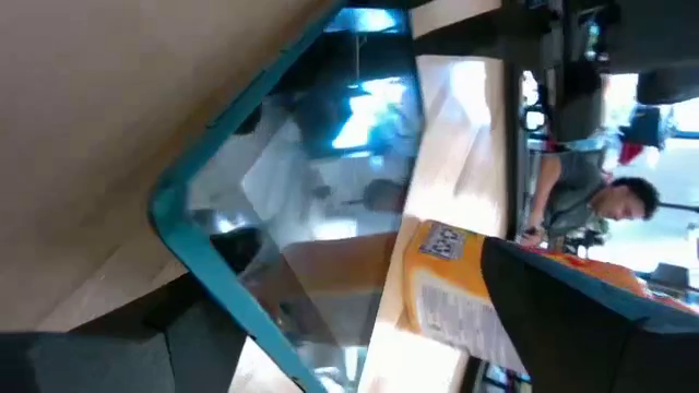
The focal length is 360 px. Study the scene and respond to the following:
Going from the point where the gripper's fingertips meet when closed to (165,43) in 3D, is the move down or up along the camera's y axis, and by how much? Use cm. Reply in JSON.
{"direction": "up", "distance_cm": 6.1}

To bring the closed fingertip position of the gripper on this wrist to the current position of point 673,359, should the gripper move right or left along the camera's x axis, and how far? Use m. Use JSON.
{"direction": "right", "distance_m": 0.037}

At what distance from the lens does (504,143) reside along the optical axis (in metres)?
0.532

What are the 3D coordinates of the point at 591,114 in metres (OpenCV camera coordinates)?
(0.136, -0.046, 0.197)

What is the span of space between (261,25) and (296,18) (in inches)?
0.76

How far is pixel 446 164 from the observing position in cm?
31.7

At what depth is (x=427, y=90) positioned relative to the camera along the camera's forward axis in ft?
0.838

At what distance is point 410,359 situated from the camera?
31.6cm

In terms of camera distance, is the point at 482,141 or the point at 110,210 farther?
the point at 482,141

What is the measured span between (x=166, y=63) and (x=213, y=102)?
0.018 m

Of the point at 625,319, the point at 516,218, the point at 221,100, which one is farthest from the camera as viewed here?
the point at 516,218

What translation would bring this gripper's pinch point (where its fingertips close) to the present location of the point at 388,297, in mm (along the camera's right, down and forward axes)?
(18, 53, 143)

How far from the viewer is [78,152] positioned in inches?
3.29

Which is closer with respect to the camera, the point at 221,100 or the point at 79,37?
the point at 79,37

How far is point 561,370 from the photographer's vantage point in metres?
0.074

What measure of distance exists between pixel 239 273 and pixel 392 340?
21.4 cm

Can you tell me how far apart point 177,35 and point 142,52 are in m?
0.012

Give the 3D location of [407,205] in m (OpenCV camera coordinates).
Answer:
(0.043, 0.006, 0.256)

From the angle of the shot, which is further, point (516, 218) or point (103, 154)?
point (516, 218)

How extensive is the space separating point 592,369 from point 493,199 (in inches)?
19.53

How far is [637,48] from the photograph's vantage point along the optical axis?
130mm

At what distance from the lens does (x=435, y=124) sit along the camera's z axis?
280 mm

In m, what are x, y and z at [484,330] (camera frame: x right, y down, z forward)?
(0.097, 0.095, 0.252)

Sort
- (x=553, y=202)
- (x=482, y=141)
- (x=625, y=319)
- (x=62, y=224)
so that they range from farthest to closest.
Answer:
(x=553, y=202)
(x=482, y=141)
(x=62, y=224)
(x=625, y=319)

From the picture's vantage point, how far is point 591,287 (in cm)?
7.2

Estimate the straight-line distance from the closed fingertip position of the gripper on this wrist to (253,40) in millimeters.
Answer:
84

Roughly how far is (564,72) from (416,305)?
18.4 centimetres
